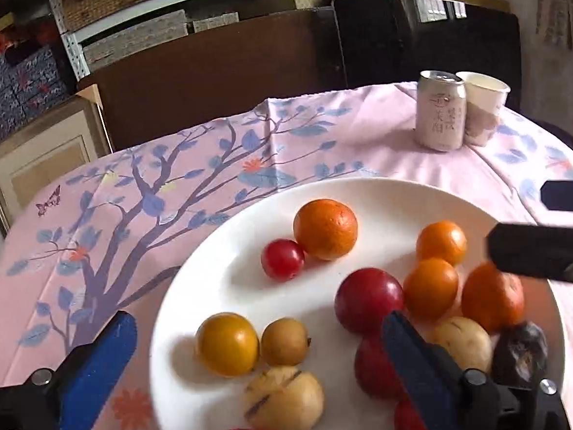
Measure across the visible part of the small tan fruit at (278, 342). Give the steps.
Actual span ~ 2.7 cm
Endpoints: (260, 342), (310, 342)
Span in pixels = 310 - 260 = 50 px
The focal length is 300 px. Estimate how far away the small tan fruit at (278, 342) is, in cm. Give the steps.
Depth = focal length * actual span / span in pixels = 300 * 2.7 / 50 = 16.2 cm
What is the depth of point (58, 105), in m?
0.848
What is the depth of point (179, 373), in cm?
15.4
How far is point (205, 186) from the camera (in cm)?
34.4
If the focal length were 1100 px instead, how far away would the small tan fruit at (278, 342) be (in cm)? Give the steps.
Depth = focal length * actual span / span in pixels = 1100 * 2.7 / 50 = 59.4 cm
